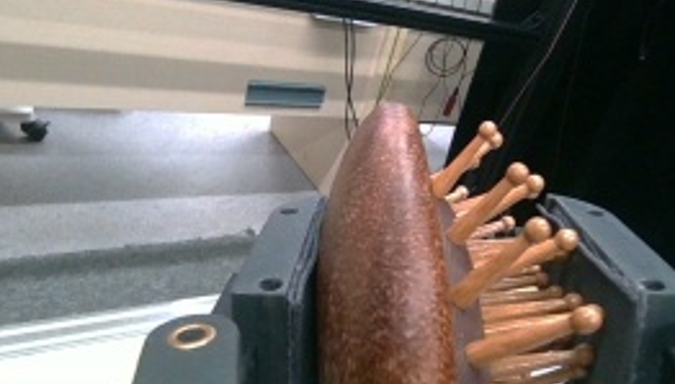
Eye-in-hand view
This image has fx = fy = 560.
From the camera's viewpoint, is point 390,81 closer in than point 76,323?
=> No.
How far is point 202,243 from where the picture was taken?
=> 1.47 meters.
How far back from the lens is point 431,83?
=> 1.62 meters.
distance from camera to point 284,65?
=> 1.40 meters.
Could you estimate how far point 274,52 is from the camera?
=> 1.37 meters.
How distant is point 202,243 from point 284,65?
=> 0.50 meters.
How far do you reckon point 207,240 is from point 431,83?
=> 0.77 meters.
